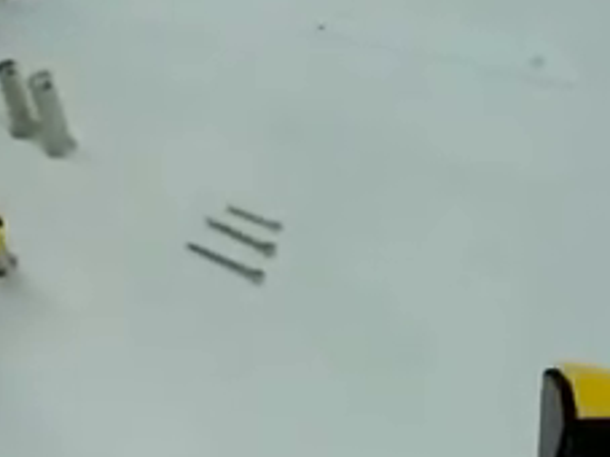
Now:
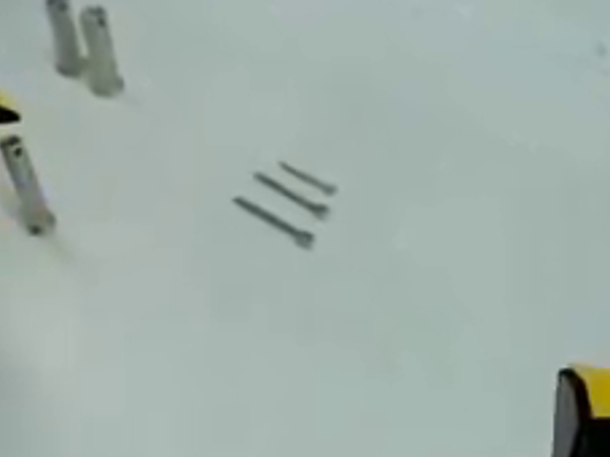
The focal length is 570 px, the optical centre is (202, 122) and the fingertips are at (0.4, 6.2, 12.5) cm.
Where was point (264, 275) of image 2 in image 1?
[220, 315]
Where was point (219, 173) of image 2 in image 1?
[171, 220]
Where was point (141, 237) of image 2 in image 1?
[102, 286]
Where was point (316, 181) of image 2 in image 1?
[263, 220]
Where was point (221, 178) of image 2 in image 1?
[174, 225]
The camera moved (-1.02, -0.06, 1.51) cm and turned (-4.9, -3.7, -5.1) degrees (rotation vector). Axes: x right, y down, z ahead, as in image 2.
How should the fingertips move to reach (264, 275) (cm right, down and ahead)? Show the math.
Match in image 1: (220, 315)
Lens distortion: too large to triangulate
Depth by eye ≈ 28.0 cm
Right of the camera ≈ 3.1 cm
Down from the camera ≈ 7.8 cm
From the fingertips = (right, down, depth) − fingertips = (3.1, 7.8, 28.0) − (0.4, 6.2, 12.5) = (2.7, 1.6, 15.5) cm
Is that point where the fingertips would close? no
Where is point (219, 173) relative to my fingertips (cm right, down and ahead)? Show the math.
Match in image 1: (171, 220)
Lens distortion: small
Without the rotation = (171, 220) rotated by (4.9, 3.7, 5.1) degrees = (202, 169)
Shift in x = 202 − 219 = -17 px
Pixels from centre = 202 − 202 = 0 px
Depth = (focal length × move right − pixels from centre × move ahead) / shift = (570 × (-1.02) − 0 × 1.51) / (-17) = (-581.4 − 0) / (-17) = -581.4 / (-17) = 34.2 cm
Right of the camera = (x − centre x) × depth / focal length = (219 − 202) × 34.2 / 570 = 1.0 cm
Down from the camera = (y − centre y) × depth / focal length = (173 − 122) × 34.2 / 570 = 3.1 cm
From the fingertips = (right, down, depth) − fingertips = (1.0, 3.1, 34.2) − (0.4, 6.2, 12.5) = (0.6, -3.1, 21.7) cm
Is that point where the fingertips would close? no
